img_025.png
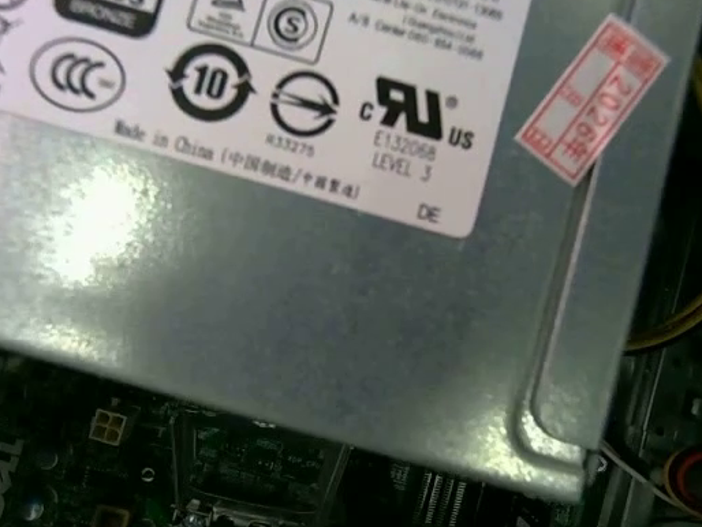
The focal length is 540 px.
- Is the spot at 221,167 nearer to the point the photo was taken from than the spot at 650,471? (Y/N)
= Y.
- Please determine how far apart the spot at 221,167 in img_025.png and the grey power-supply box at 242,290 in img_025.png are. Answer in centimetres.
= 1.1
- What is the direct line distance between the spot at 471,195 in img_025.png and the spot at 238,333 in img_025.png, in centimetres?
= 2.4
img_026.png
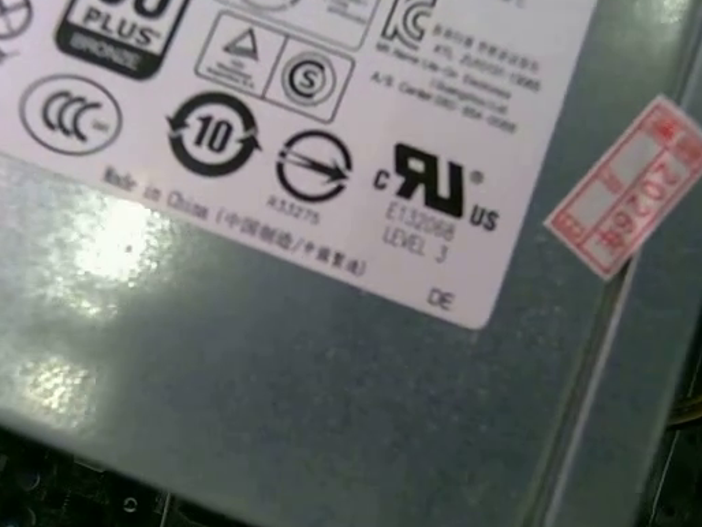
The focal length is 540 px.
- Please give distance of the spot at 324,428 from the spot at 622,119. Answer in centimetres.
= 3.5
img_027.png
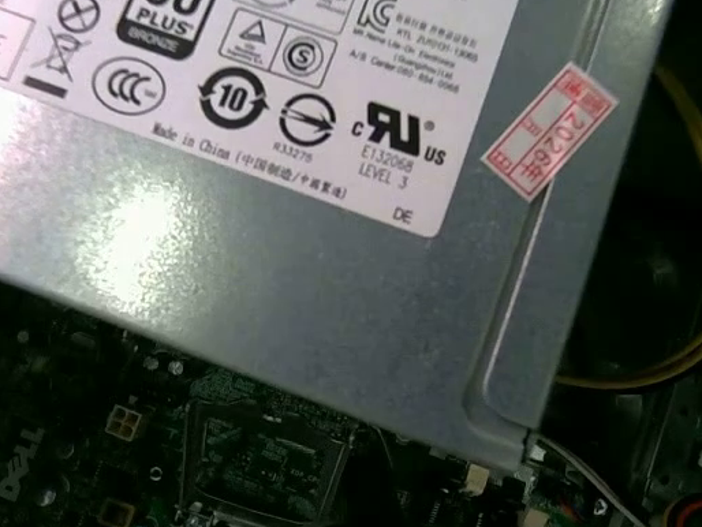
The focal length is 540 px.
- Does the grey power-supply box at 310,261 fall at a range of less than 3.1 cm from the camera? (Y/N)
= N.
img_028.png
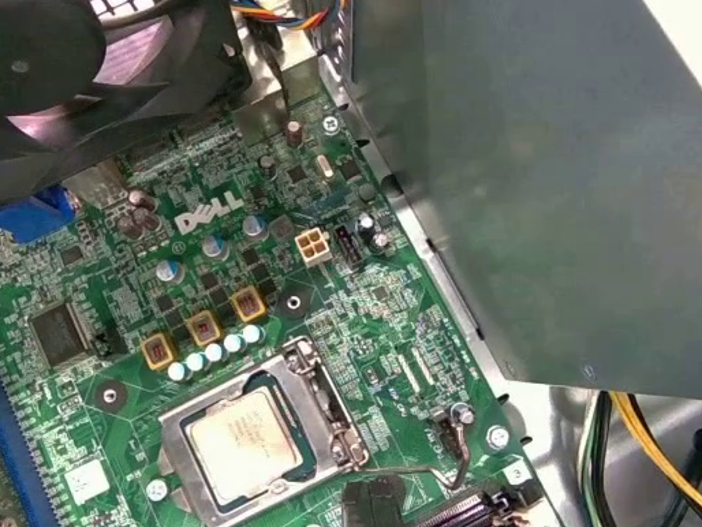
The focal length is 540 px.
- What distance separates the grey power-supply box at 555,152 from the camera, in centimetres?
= 10.2
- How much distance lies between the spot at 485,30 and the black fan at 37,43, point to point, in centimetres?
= 9.1
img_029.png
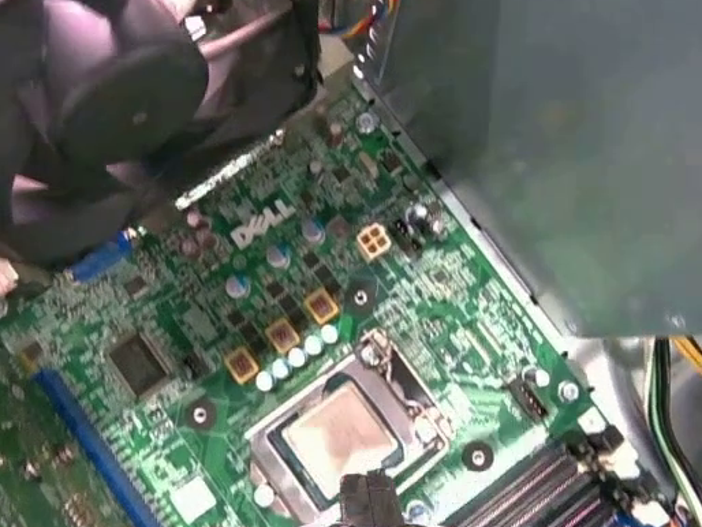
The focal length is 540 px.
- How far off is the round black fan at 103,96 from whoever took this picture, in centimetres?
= 10.4
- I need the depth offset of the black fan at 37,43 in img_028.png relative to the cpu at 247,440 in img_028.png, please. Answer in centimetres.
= -7.8
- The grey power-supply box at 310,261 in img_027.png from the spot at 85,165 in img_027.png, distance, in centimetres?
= 2.6
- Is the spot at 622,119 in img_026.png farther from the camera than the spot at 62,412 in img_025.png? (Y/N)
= N.
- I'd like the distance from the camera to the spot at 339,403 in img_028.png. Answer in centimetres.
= 19.3
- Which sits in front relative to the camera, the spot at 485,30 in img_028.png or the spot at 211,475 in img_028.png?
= spot at 485,30 in img_028.png
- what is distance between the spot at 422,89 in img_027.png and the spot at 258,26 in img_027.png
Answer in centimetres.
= 1.9
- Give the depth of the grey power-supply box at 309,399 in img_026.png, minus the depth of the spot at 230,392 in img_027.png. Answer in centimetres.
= -15.2
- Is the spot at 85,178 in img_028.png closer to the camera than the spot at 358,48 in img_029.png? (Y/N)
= Y.
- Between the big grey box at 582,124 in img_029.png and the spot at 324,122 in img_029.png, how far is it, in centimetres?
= 11.0
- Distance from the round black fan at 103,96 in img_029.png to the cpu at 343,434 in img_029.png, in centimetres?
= 14.3
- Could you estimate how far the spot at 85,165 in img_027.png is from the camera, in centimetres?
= 5.6
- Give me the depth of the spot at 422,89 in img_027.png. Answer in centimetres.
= 5.9
